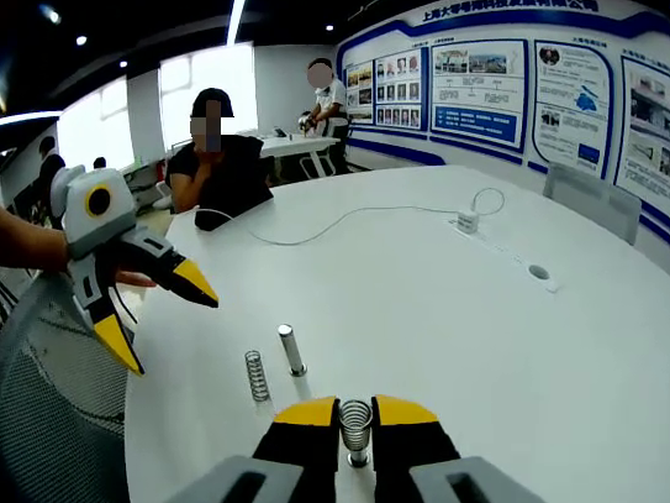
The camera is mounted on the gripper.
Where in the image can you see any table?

[452, 328]

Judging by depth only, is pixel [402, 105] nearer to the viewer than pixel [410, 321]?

nope

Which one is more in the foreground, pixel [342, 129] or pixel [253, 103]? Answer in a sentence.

Pretty sure it's pixel [342, 129].

